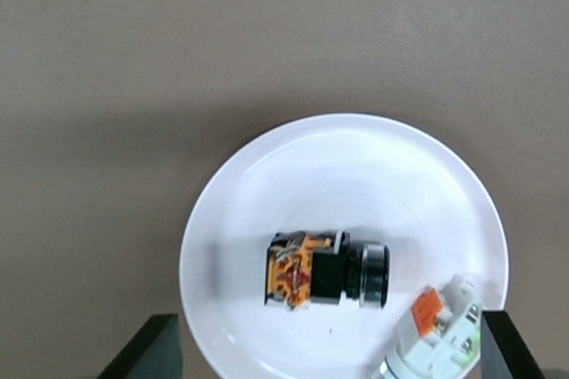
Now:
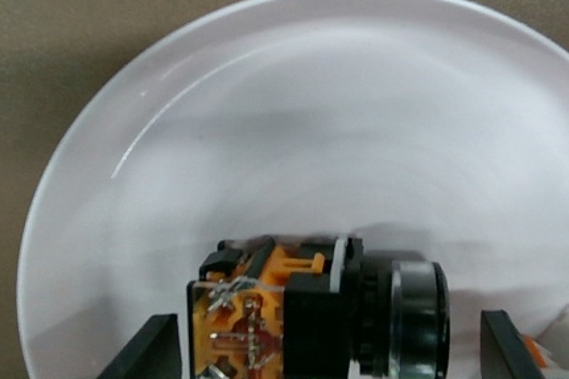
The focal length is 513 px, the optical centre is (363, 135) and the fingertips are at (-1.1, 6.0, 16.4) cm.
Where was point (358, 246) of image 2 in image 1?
[347, 236]
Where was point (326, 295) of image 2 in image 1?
[332, 255]
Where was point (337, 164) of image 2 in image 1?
[338, 193]
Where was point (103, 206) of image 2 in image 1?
[220, 212]
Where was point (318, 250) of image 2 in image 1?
[327, 237]
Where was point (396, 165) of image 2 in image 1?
[368, 196]
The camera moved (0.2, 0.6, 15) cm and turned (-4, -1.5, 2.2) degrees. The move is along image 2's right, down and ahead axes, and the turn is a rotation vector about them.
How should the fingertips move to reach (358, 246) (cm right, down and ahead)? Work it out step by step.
In image 1: (347, 236)
Lens distortion: small
With the camera's turn undone = (347, 236) rotated by (4, 1.5, -2.2) degrees = (364, 199)
Shift in y = 199 - 246 = -47 px
Pixels from centre = 199 - 135 = 64 px
Depth = (focal length * move down - pixels from centre * move ahead) / shift = (513 * 0.6 - 64 * 15) / (-47) = (307.8 - 960) / (-47) = -652.2 / (-47) = 13.9 cm
Right of the camera = (x - centre x) * depth / focal length = (358 - 363) * 13.9 / 513 = -0.1 cm
Down from the camera = (y - centre y) * depth / focal length = (246 - 135) * 13.9 / 513 = 3.0 cm
Offset = (right, down, depth) - fingertips = (-0.1, 3.0, 13.9) - (-1.1, 6.0, 16.4) = (1.0, -3.0, -2.5) cm
If I closed now, would that point be between the fingertips? no
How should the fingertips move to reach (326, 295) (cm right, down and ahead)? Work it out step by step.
In image 1: (332, 255)
Lens distortion: small
With the camera's turn undone = (332, 255) rotated by (4, 1.5, -2.2) degrees = (350, 218)
Shift in y = 218 - 295 = -77 px
Pixels from centre = 218 - 135 = 83 px
Depth = (focal length * move down - pixels from centre * move ahead) / shift = (513 * 0.6 - 83 * 15) / (-77) = (307.8 - 1245) / (-77) = -937.2 / (-77) = 12.2 cm
Right of the camera = (x - centre x) * depth / focal length = (326 - 363) * 12.2 / 513 = -0.9 cm
Down from the camera = (y - centre y) * depth / focal length = (295 - 135) * 12.2 / 513 = 3.8 cm
Offset = (right, down, depth) - fingertips = (-0.9, 3.8, 12.2) - (-1.1, 6.0, 16.4) = (0.2, -2.2, -4.2) cm
If I closed now, would that point be between the fingertips? no
